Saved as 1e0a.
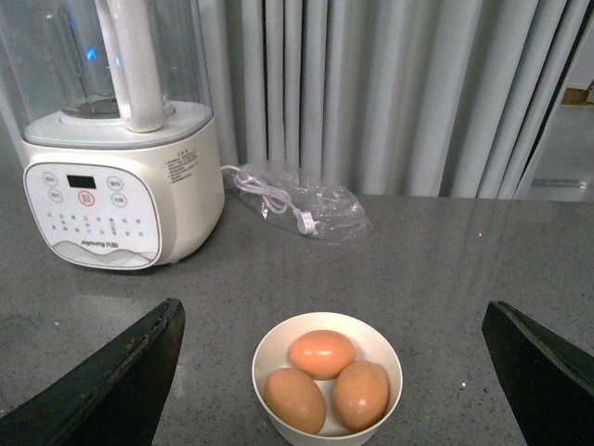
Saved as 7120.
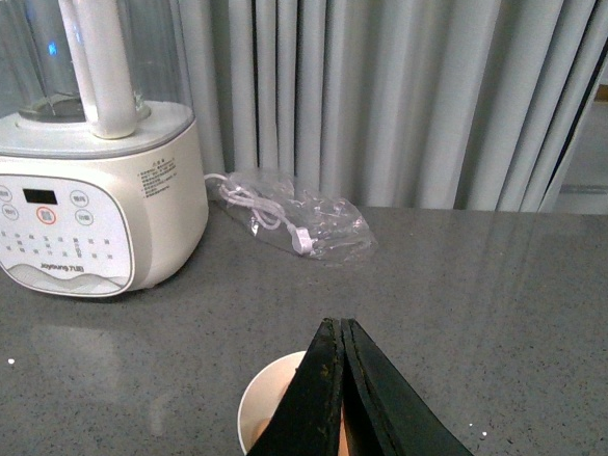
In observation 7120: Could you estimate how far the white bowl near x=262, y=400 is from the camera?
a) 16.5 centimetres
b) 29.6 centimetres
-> b
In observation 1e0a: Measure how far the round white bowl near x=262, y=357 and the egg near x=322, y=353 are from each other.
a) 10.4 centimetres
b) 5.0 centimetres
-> b
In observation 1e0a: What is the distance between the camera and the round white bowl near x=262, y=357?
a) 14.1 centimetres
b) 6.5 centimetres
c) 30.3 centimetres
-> c
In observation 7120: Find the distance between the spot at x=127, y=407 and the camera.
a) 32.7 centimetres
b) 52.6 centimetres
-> a
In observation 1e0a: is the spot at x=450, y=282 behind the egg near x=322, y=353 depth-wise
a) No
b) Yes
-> b
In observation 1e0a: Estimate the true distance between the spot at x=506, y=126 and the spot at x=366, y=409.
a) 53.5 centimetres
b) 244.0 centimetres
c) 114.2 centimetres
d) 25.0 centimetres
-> a
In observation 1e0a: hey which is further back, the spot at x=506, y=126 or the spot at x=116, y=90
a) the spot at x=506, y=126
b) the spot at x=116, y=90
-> a
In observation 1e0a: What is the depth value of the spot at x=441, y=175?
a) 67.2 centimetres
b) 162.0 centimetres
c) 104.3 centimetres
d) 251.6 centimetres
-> a
